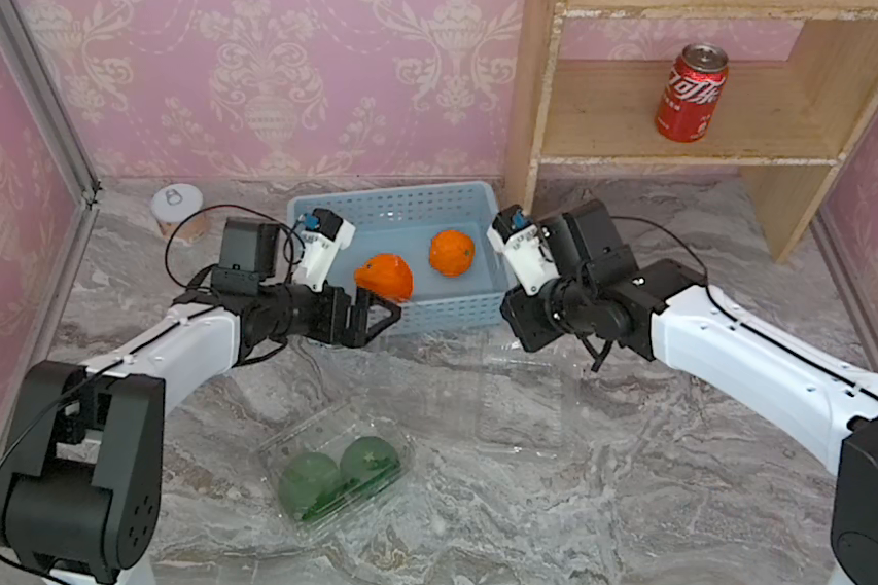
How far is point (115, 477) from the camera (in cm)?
49.5
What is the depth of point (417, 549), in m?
0.865
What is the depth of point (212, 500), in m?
0.906
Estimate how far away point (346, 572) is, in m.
0.853
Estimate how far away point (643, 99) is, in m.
1.032
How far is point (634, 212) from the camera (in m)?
1.203
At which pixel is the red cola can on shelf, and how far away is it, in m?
(686, 114), 0.950 m
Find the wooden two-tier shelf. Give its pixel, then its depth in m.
(793, 125), 0.998 m
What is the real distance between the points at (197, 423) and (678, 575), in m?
0.599
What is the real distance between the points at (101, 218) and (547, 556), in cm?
82.7
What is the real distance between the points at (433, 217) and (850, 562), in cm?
73.9
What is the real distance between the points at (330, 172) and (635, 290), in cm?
70.7
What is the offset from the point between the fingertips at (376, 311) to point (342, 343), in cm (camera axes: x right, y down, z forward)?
-3.3, 3.0, -9.0
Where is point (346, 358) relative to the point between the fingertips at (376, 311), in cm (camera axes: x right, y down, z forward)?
-4.4, 7.0, 8.7
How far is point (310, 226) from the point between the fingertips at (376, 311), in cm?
14.2
